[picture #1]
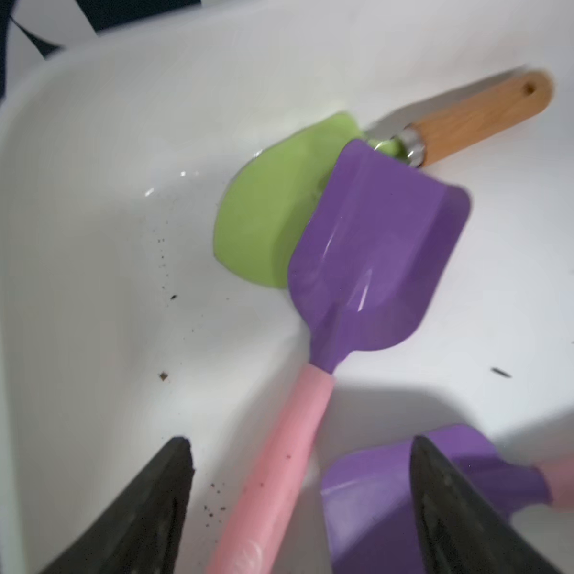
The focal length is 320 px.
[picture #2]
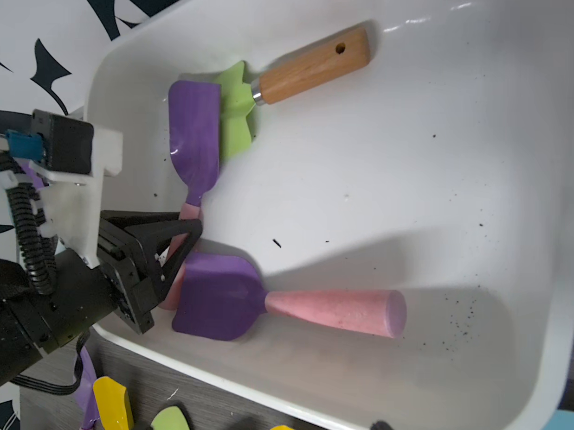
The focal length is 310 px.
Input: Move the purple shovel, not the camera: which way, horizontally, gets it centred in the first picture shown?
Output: left
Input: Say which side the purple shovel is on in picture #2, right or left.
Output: left
